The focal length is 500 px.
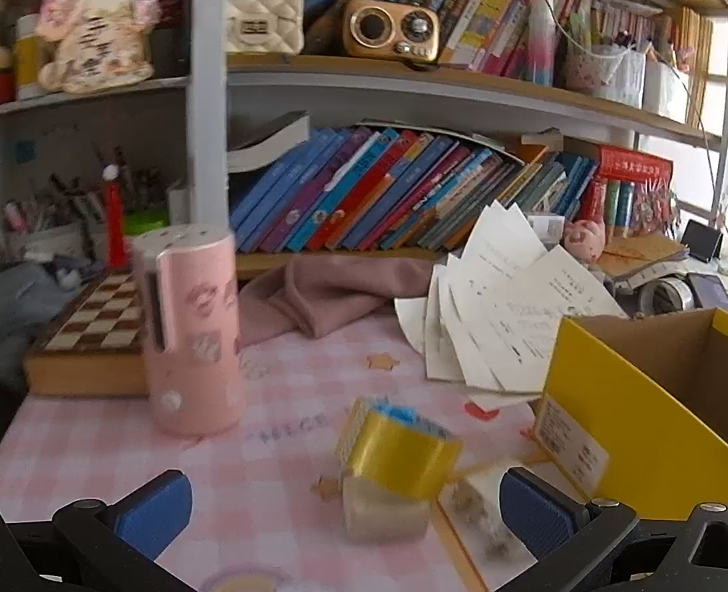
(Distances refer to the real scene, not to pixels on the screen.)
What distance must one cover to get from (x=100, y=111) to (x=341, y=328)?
0.614 metres

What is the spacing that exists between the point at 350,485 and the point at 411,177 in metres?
0.545

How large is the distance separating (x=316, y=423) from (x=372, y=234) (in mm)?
407

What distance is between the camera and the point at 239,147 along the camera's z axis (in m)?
0.642

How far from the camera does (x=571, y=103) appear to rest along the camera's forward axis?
71.2 centimetres

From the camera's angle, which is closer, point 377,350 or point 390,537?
point 390,537

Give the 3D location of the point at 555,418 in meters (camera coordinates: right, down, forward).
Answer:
(0.161, 0.099, 0.384)

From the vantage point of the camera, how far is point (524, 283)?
0.701 metres

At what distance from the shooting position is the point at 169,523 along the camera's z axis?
110mm

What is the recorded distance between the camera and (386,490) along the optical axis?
0.301 meters

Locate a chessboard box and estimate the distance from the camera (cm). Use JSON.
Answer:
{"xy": [94, 335], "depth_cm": 45.4}

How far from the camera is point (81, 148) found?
0.782 meters

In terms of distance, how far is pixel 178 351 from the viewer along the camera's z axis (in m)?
0.360

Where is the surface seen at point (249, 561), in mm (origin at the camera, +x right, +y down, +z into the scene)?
(-73, 168, 278)

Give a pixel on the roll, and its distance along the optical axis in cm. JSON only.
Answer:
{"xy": [399, 451], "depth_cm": 30.2}

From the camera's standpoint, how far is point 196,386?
375 millimetres

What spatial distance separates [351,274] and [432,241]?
0.735 ft

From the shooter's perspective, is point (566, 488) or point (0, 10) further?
point (0, 10)

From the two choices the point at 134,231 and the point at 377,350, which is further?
the point at 134,231

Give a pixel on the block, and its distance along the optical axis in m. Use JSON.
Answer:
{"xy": [386, 511], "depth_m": 0.295}
